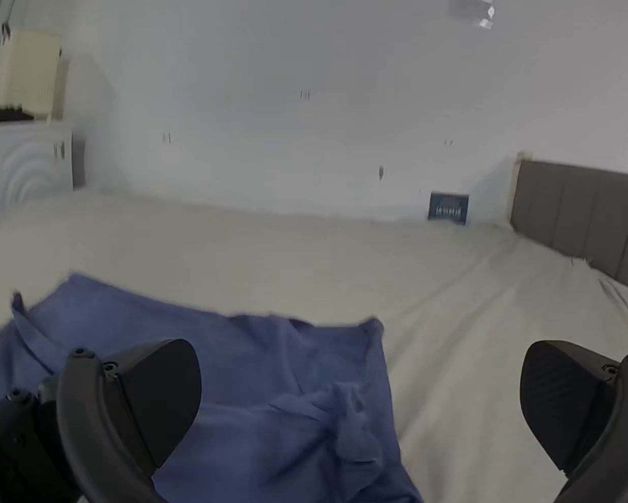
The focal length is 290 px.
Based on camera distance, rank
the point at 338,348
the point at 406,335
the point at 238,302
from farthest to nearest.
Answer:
the point at 238,302
the point at 406,335
the point at 338,348

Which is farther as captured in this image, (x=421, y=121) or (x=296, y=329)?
(x=421, y=121)

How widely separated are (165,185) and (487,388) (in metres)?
1.412

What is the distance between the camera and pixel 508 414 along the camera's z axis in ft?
0.858

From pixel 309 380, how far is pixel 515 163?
1220mm

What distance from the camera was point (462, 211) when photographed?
3.714ft

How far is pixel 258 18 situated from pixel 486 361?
137.4 cm

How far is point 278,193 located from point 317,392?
994mm

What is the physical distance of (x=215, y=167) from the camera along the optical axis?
119.3cm

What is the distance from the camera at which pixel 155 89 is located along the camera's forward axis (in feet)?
3.613

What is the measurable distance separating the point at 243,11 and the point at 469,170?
121.9 cm

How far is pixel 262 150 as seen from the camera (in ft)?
3.754

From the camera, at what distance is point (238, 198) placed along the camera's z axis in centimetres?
122.7

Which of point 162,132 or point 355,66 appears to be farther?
point 162,132

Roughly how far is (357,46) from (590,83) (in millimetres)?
1228

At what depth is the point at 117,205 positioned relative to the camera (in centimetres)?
98.5

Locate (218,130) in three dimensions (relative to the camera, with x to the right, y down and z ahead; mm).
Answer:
(-429, -499, 1137)

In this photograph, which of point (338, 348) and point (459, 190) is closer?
point (338, 348)

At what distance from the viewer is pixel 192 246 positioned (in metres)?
0.705

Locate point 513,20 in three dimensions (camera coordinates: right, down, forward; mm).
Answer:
(867, -1018, 776)

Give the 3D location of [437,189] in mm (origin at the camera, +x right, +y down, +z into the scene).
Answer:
(520, -255, 1116)

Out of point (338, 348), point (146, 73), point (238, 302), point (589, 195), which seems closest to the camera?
point (338, 348)

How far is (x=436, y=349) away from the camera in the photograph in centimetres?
38.6
